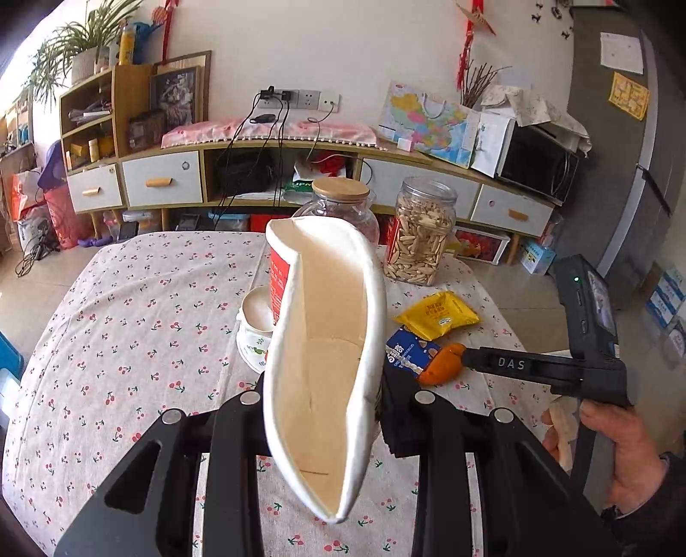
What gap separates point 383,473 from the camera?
0.621 feet

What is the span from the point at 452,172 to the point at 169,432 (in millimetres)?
1024

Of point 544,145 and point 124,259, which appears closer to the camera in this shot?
point 124,259

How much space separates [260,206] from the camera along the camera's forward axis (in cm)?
93.9

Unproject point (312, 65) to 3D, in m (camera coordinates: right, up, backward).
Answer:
(-0.101, 0.873, -0.788)

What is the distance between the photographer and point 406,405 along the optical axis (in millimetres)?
78

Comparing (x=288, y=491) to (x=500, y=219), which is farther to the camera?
(x=500, y=219)

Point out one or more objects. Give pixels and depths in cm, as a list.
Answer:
- peel (441, 364): 26.8 cm
- low cabinet (171, 180): 76.7 cm

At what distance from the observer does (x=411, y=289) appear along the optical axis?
0.40 meters

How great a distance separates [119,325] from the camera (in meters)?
0.26

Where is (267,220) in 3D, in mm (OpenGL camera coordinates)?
(-262, 235, -945)

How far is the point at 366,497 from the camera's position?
6.68 inches

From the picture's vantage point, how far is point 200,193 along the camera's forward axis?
2.685ft

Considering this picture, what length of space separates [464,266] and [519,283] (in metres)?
0.83

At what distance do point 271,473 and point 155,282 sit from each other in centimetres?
31.1

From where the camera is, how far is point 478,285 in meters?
0.44

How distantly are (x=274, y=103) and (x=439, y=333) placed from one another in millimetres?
1034

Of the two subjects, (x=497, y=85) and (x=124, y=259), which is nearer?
(x=124, y=259)
